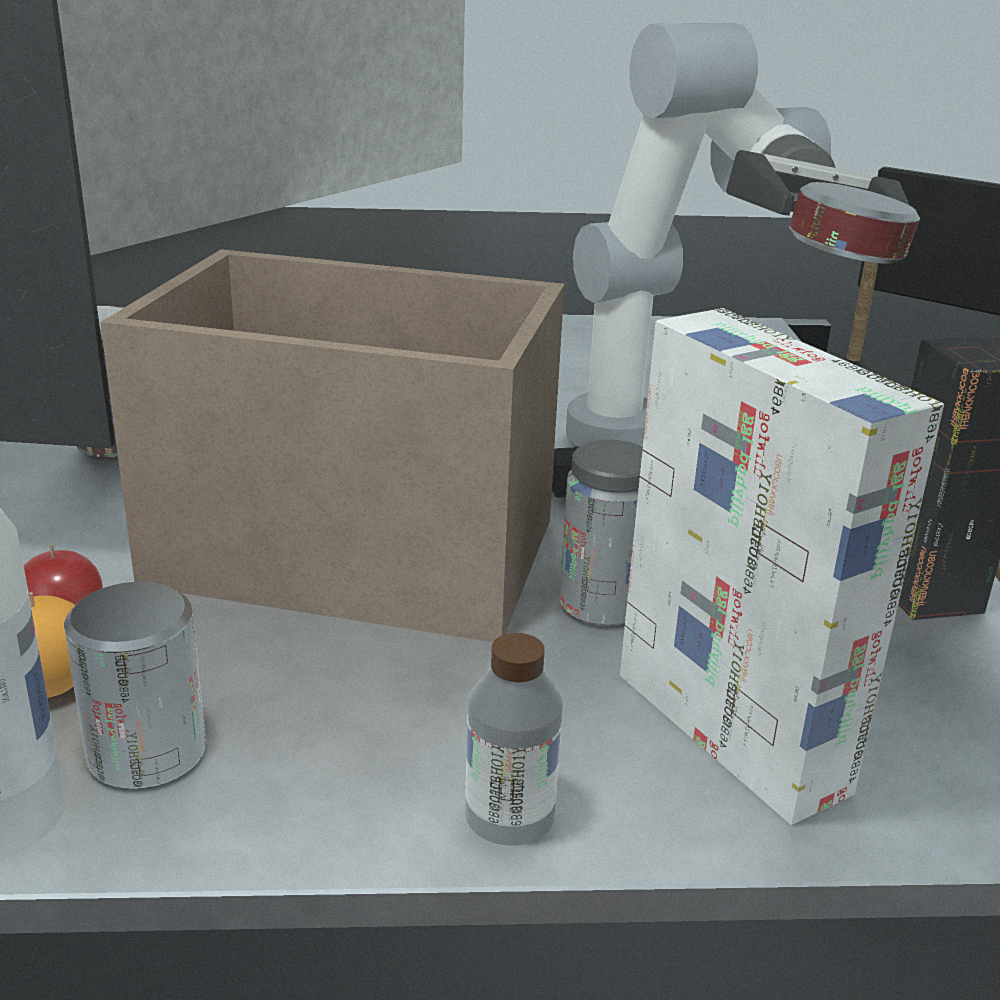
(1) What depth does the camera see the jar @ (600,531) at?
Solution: roughly 85.4 centimetres
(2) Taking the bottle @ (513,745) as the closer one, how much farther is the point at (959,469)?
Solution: roughly 20.8 centimetres
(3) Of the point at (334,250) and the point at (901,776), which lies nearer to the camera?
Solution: the point at (901,776)
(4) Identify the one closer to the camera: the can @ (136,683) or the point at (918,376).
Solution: the can @ (136,683)
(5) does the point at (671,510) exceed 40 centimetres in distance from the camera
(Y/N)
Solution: Y
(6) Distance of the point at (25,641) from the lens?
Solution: roughly 63.3 centimetres
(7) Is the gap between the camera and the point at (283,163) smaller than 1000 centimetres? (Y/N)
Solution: Y
